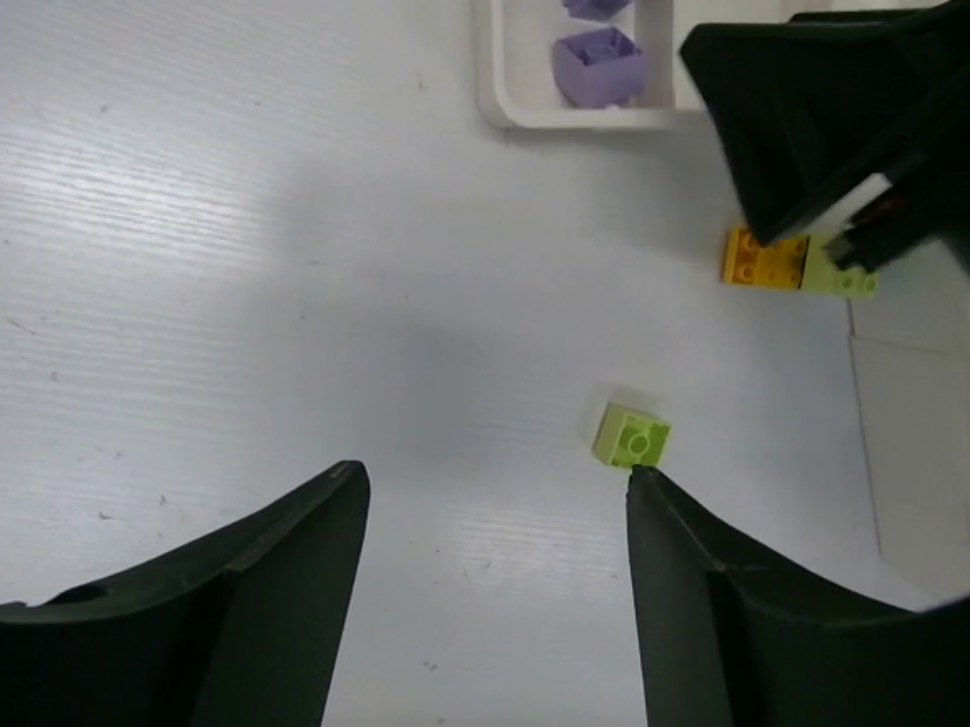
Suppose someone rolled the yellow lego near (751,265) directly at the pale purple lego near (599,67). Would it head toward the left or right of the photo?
left
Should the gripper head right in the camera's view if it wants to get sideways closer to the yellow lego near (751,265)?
yes
